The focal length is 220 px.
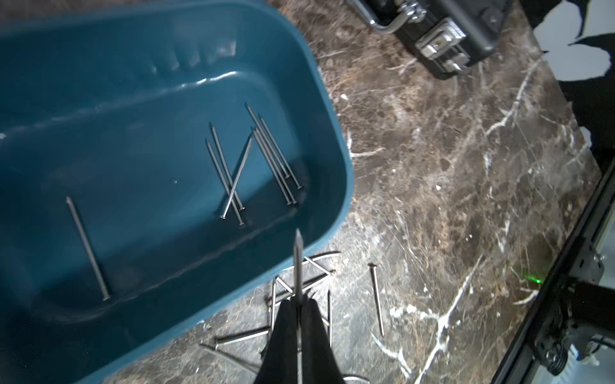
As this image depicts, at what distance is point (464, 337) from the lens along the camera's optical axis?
26.8 cm

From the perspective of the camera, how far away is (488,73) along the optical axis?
0.308m

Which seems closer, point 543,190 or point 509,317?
point 509,317

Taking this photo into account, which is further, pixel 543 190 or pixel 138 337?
pixel 543 190

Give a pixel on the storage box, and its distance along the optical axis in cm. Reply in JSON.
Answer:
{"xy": [133, 160], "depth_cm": 16.8}

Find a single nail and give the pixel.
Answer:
(298, 262)

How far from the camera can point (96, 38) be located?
12.2cm

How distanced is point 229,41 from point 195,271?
0.565 feet

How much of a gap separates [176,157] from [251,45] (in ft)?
0.344

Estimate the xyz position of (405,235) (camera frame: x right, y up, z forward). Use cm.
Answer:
(12.0, -5.3, 24.9)

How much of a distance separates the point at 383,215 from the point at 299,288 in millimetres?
177

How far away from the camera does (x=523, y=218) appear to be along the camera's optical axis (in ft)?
1.033

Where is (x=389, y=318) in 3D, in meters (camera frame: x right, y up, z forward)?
(0.096, -0.136, 0.236)

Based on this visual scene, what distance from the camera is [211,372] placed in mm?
180

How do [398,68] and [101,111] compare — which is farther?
[398,68]

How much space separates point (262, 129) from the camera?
0.656 feet

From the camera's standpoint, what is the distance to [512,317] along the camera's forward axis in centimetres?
29.7

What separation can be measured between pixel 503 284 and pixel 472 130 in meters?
0.201

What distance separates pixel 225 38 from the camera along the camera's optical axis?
16.2 cm
